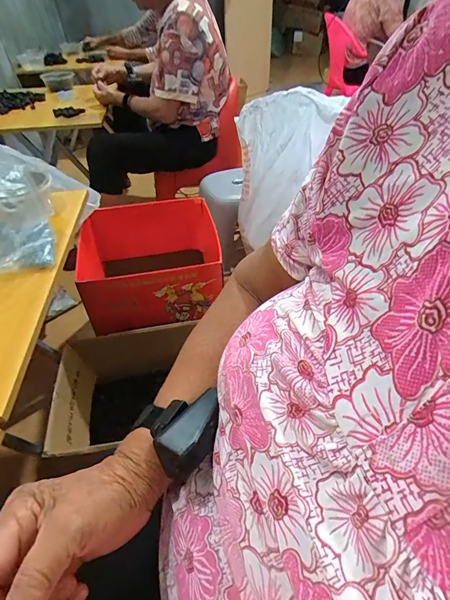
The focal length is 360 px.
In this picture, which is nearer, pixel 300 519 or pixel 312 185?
pixel 300 519

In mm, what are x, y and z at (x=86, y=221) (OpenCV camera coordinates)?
(-400, -225, 1029)

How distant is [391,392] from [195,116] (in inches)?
55.25

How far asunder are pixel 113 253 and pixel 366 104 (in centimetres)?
108.0

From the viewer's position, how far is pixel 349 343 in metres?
0.183

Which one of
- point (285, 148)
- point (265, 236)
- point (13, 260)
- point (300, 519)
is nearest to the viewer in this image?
point (300, 519)

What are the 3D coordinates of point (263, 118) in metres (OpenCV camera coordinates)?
(0.098, -0.461, 0.906)

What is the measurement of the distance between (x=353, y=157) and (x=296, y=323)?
10.3 centimetres

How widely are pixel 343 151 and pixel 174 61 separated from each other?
117.3 cm

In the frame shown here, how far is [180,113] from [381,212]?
1.310m

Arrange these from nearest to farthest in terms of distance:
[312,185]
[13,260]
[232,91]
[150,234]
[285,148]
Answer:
[312,185], [13,260], [285,148], [150,234], [232,91]

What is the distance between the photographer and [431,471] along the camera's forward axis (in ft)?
0.443

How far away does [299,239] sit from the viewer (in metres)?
0.268

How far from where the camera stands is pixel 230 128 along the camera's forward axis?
1.445 m

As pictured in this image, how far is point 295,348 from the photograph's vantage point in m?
0.201

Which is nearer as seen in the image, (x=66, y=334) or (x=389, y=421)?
(x=389, y=421)

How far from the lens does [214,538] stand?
9.23 inches

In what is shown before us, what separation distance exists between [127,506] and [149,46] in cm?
244.3

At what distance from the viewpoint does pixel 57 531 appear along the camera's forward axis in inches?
8.49

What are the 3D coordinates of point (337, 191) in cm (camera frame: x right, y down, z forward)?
(6.7, -6.5, 21.3)

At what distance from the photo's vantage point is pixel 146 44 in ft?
6.854

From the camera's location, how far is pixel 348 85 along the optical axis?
2040mm

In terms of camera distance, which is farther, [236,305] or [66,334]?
[66,334]
